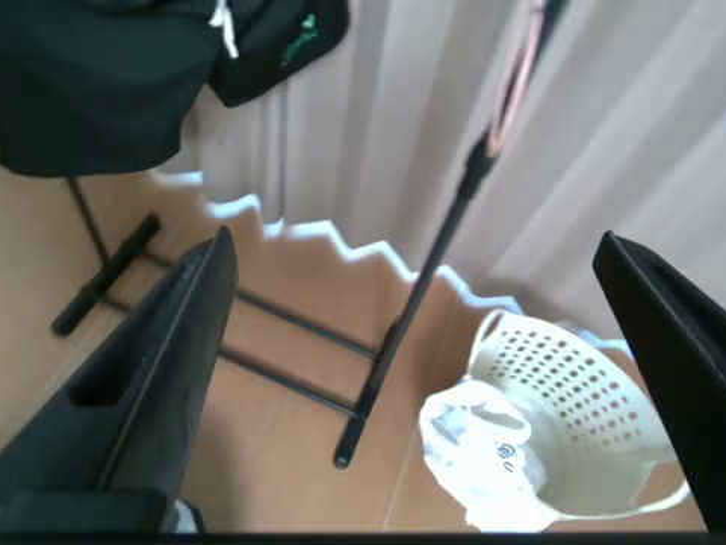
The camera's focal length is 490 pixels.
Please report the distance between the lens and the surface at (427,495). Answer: 109.5cm
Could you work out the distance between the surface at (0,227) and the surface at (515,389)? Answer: 135.3cm
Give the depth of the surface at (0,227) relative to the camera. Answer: 123.7cm
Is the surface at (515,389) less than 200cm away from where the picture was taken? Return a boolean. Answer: true
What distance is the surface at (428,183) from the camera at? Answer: 118.6cm
